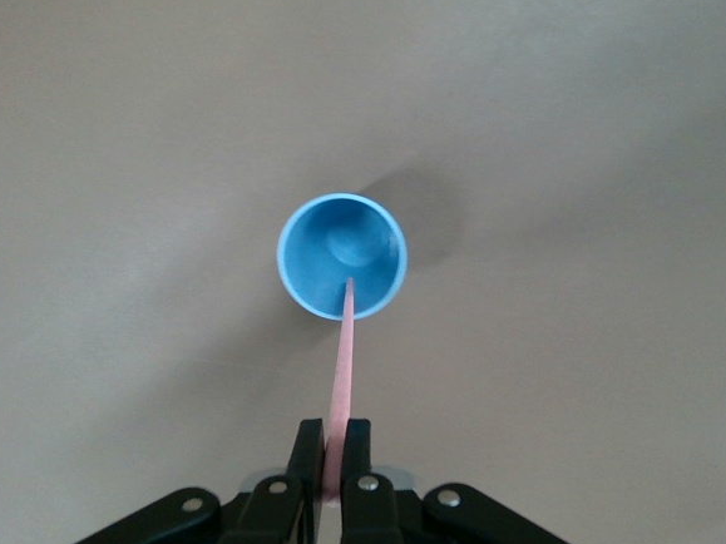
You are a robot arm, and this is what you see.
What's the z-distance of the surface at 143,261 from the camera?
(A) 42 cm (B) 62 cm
(A)
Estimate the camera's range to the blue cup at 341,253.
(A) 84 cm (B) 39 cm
(B)
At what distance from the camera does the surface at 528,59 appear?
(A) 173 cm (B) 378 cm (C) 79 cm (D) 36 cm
(D)
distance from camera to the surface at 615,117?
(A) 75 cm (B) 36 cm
(B)
